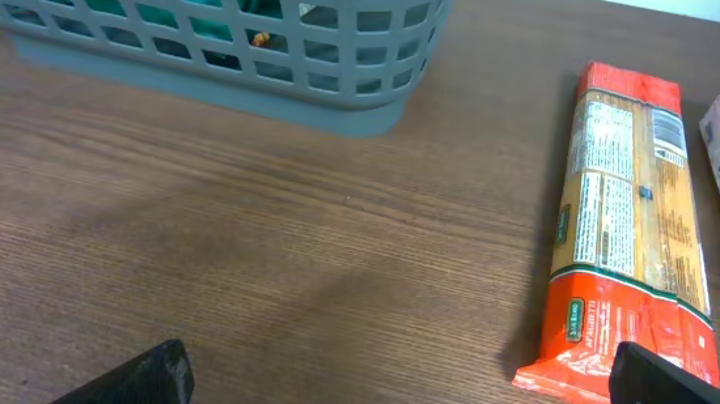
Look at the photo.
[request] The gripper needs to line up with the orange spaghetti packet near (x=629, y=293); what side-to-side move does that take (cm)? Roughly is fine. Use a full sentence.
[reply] In the left-right direction, the orange spaghetti packet near (x=629, y=293) is displaced from the claw by 11 centimetres right.
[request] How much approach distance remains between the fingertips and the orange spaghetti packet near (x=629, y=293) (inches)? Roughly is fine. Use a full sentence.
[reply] Along where the gripper points, the separation between its tips and the orange spaghetti packet near (x=629, y=293) is 4 inches.
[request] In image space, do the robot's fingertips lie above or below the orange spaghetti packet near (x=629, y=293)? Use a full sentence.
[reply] The robot's fingertips appear below the orange spaghetti packet near (x=629, y=293) in the image.
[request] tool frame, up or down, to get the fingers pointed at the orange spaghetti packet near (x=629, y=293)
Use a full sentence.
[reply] To aim directly at the orange spaghetti packet near (x=629, y=293), the end effector must shift, in its own frame, down.
